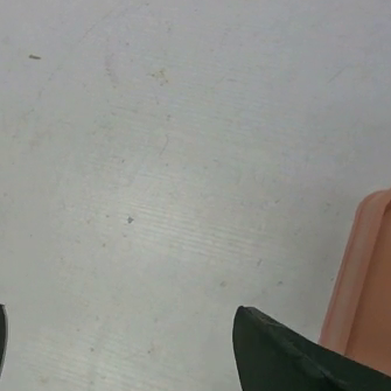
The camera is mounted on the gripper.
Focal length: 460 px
Operator: Tell the distance of the fingers tips to the pink tray located at [359, 281].
Robot: Around 221 millimeters
